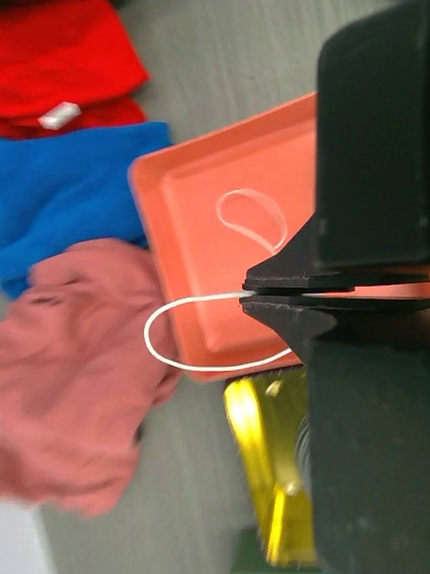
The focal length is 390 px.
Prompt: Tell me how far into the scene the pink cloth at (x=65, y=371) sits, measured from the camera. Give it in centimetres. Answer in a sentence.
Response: The camera is 32.5 cm from the pink cloth at (x=65, y=371).

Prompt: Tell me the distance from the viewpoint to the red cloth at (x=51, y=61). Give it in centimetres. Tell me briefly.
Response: 30.6 cm or so.

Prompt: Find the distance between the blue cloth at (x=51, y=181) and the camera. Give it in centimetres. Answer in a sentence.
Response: The camera is 32.5 cm from the blue cloth at (x=51, y=181).

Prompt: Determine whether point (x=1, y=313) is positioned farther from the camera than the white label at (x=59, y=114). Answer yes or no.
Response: Yes

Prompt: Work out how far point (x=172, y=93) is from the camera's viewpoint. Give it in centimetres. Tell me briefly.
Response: Roughly 34.0 cm from the viewpoint.

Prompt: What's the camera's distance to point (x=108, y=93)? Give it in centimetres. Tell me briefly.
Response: Maybe 31.3 cm.

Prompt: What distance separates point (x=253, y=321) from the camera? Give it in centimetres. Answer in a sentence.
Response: I'd estimate 35.3 cm.

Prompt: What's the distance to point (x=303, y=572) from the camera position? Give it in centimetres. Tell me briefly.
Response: Roughly 32.3 cm.

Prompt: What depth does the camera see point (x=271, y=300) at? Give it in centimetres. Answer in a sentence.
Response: Point (x=271, y=300) sits about 11.1 cm away.

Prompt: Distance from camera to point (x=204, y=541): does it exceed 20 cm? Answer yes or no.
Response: Yes

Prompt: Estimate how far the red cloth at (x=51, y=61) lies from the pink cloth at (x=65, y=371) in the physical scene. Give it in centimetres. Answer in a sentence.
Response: I get 25.1 cm.

